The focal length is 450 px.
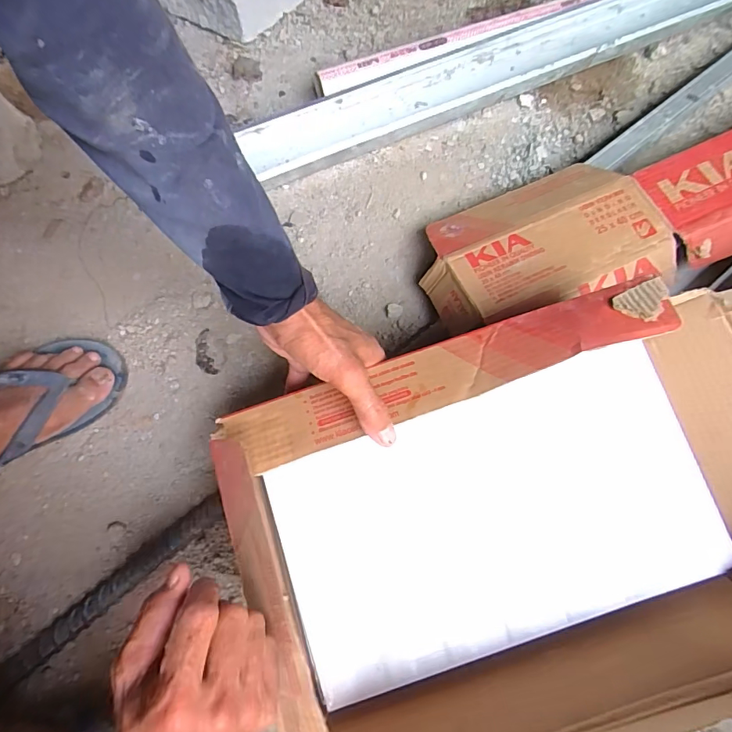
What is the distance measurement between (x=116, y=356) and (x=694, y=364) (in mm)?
624

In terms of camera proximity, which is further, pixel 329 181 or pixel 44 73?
pixel 329 181

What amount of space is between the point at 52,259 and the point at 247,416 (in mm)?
390

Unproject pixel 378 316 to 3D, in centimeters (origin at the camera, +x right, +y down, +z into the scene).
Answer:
(1.5, -6.0, 54.1)

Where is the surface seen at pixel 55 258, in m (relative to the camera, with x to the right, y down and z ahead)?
(-0.390, -0.135, 0.559)

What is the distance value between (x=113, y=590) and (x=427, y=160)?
0.622 meters

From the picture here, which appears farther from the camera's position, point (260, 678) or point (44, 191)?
point (44, 191)

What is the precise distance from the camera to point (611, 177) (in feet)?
1.821

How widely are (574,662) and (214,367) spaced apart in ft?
1.477

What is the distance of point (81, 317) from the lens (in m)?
0.533

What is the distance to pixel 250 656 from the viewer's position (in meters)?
0.280

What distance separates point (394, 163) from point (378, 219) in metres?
0.096

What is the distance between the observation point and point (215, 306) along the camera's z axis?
1.766 feet

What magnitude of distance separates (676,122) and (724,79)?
0.139 m

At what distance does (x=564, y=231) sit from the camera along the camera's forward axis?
515 millimetres

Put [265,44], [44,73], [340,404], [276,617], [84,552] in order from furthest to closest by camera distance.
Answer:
[265,44], [84,552], [340,404], [276,617], [44,73]

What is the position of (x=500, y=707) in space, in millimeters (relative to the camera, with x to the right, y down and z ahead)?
(109, 277, 362)

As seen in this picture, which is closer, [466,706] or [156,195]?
[156,195]

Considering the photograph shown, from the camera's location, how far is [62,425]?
45.7cm

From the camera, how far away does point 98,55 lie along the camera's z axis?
217mm

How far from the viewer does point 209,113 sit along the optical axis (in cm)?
25.6

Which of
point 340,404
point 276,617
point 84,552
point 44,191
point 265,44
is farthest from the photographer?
point 265,44

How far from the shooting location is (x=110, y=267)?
557mm
